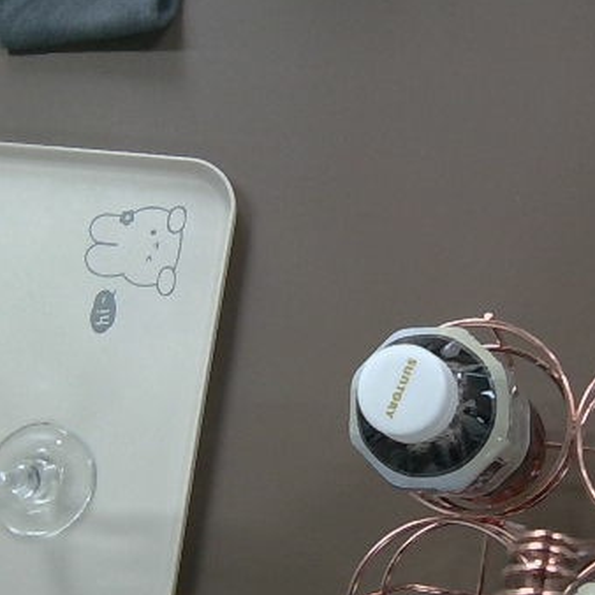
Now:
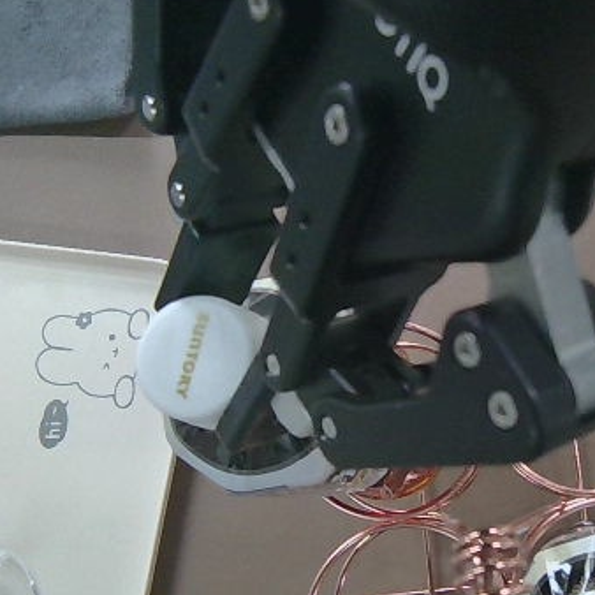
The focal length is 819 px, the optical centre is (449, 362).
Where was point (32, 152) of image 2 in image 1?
[72, 68]
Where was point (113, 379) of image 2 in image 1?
[156, 269]
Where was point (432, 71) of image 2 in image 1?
out of view
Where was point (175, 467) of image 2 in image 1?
[215, 345]
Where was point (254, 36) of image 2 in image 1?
out of view
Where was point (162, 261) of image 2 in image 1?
[197, 160]
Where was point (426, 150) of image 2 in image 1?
out of view
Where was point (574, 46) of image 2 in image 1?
out of view
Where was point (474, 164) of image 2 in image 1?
out of view
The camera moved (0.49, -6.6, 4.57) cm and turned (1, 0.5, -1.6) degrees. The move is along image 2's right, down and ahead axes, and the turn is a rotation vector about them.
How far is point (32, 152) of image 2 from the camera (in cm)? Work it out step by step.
In image 1: (72, 68)
Lens distortion: small
Without the rotation = (72, 68) rotated by (-1, -0.5, 1.6) degrees = (74, 72)
Parallax in y = 72 - 152 = -80 px
Pixels from centre = 72 - 362 = -290 px
Depth = (focal length · move down - pixels from centre · move ahead) / parallax = (819 · (-6.6) - (-290) · 4.57) / (-80) = (-5405.4 - (-1325.3)) / (-80) = -4080.1 / (-80) = 51.0 cm
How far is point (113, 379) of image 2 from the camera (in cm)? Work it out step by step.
In image 1: (156, 269)
Lens distortion: small
Without the rotation = (156, 269) rotated by (-1, -0.5, 1.6) degrees = (151, 275)
Parallax in y = 275 - 379 = -104 px
Pixels from centre = 275 - 362 = -87 px
Depth = (focal length · move down - pixels from centre · move ahead) / parallax = (819 · (-6.6) - (-87) · 4.57) / (-104) = (-5405.4 - (-397.59)) / (-104) = -5007.81 / (-104) = 48.2 cm
